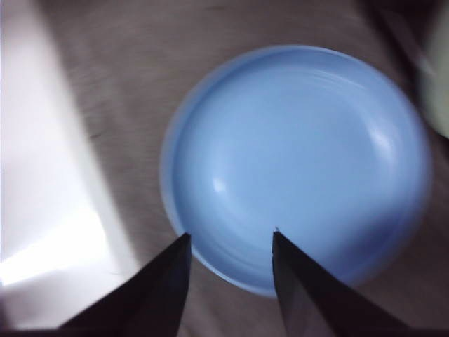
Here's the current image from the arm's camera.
Query: Give the horizontal offset in the image from the fingertips to the blue plate @ x=302, y=155. I need it in cm.
Result: 5.9 cm to the right.
Query: How far forward of the tool tip is the blue plate @ x=302, y=155, along the tool axis in cm?
Result: Still 14.4 cm.
